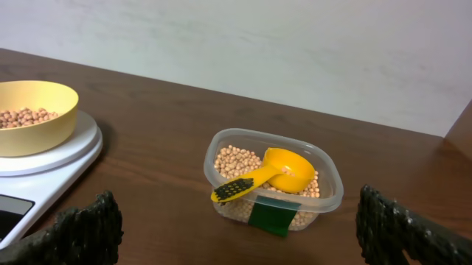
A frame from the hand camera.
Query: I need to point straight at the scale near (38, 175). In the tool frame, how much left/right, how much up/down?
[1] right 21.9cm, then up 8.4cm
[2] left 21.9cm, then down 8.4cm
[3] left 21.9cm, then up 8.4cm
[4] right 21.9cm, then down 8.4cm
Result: [2] left 21.9cm, then down 8.4cm
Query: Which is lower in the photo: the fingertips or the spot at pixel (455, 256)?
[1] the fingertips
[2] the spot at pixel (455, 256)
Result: [2] the spot at pixel (455, 256)
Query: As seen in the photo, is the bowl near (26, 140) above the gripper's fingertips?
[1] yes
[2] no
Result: [1] yes
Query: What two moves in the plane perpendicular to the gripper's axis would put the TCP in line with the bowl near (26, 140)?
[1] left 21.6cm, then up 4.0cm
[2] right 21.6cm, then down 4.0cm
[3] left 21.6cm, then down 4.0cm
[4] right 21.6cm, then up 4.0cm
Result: [3] left 21.6cm, then down 4.0cm
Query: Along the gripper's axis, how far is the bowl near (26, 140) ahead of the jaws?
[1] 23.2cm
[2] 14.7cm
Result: [2] 14.7cm
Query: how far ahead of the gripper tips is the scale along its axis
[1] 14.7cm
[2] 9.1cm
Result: [1] 14.7cm
